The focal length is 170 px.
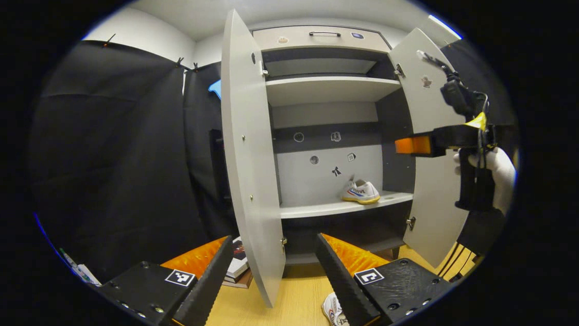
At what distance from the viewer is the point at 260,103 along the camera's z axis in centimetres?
34.0

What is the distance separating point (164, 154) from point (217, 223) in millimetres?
580

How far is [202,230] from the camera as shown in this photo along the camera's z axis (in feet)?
2.790

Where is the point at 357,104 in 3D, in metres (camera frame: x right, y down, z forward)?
(0.300, -0.286, 0.635)

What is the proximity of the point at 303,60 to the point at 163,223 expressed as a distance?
104.5cm

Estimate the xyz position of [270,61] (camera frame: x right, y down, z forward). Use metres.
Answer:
(-0.065, -0.434, 0.508)

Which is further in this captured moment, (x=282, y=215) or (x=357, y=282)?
(x=282, y=215)

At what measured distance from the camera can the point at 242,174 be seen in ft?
0.653

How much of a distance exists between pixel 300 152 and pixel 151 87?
2.917 feet

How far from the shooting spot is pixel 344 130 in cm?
64.4

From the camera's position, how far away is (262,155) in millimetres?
313

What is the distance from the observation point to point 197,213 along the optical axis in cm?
84.5

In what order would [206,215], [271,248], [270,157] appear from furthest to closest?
[206,215] → [270,157] → [271,248]

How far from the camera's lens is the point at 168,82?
26.58 inches

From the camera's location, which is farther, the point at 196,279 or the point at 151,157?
the point at 151,157

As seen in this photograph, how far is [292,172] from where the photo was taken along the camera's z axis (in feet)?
2.170

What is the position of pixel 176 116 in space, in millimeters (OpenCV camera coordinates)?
(-658, -319, 766)

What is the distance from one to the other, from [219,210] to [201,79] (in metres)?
0.996

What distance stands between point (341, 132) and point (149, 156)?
2.928 ft

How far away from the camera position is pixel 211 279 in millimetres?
71

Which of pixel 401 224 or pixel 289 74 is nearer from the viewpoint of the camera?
pixel 401 224

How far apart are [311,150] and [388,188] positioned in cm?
37.3

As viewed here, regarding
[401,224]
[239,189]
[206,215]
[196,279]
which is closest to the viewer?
[196,279]
